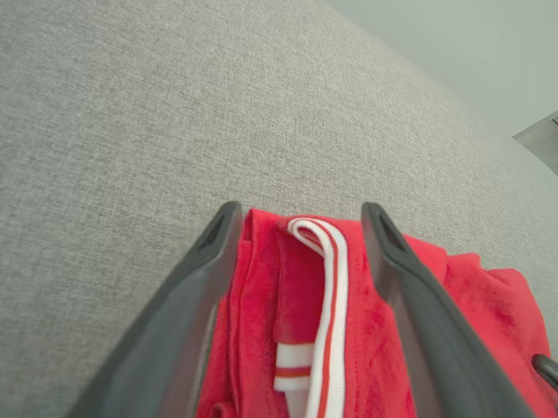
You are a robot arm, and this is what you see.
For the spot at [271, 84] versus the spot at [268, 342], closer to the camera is the spot at [268, 342].
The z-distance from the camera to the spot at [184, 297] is 0.07 m.
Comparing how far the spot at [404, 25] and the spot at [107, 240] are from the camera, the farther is the spot at [404, 25].
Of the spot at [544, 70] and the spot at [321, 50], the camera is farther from the spot at [544, 70].
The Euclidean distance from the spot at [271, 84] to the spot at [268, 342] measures 0.14 m.
